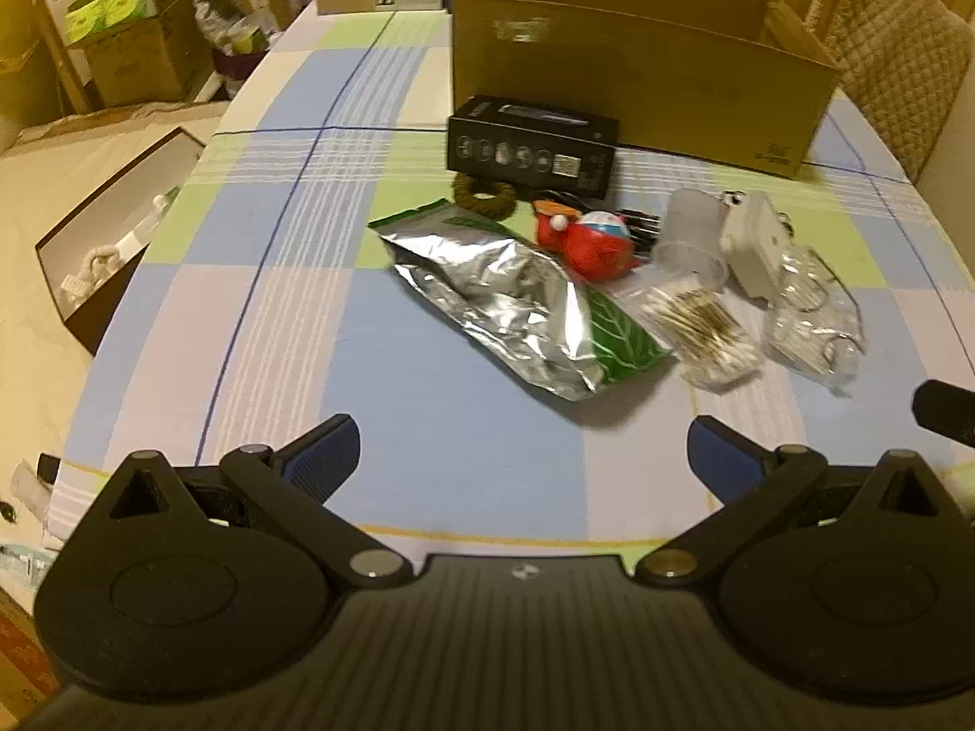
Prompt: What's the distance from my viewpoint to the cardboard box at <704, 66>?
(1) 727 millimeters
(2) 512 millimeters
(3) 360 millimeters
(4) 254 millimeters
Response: 3

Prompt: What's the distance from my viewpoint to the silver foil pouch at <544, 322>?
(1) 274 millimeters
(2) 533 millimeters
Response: 1

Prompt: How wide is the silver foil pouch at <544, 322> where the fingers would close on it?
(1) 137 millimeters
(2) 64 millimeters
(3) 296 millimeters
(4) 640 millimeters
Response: 2

